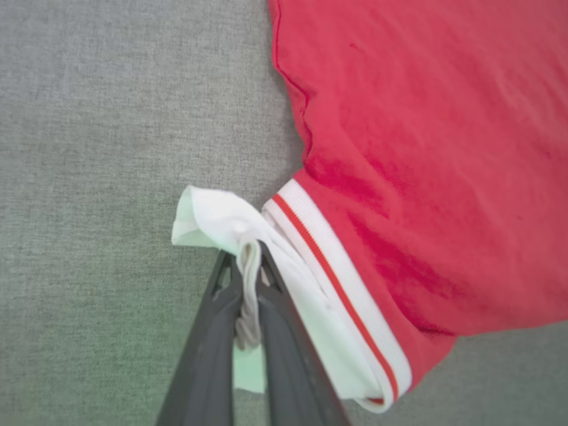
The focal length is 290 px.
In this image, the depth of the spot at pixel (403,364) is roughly 11.6 centimetres.
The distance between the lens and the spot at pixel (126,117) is 12.3 centimetres.
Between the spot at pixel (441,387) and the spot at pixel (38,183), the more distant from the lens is the spot at pixel (441,387).
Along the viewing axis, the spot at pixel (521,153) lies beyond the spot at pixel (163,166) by 6.2 centimetres.
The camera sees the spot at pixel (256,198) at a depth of 13.4 centimetres.
